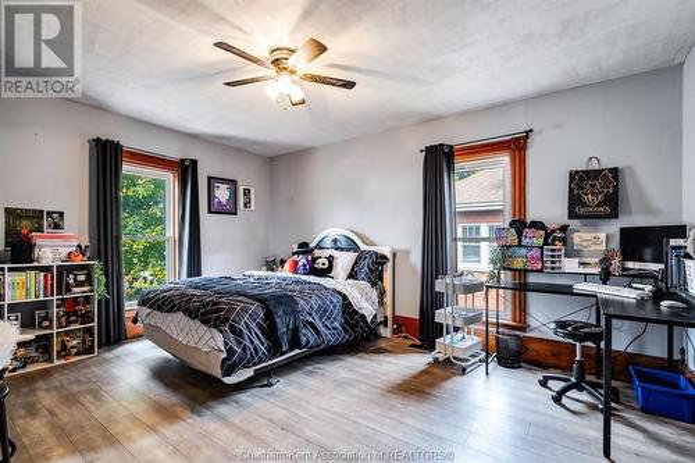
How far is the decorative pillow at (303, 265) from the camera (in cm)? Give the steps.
Opposite edges: (303, 254), (303, 275)
Actual size ≈ 25.7 cm
Apparent size = 275 − 254 = 21 px
Focal length ≈ 350 px
Depth = focal length × actual size / apparent size = 350 × 25.7 / 21 = 428.3 cm
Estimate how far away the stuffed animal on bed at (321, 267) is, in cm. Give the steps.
Opposite edges: (322, 256), (322, 277)
Actual size ≈ 25.9 cm
Apparent size = 277 − 256 = 21 px
Depth = focal length × actual size / apparent size = 350 × 25.9 / 21 = 431.7 cm
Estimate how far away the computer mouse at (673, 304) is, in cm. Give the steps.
Opposite edges: (659, 304), (686, 304)
Actual size ≈ 15.3 cm
Apparent size = 686 − 659 = 27 px
Depth = focal length × actual size / apparent size = 350 × 15.3 / 27 = 198.3 cm
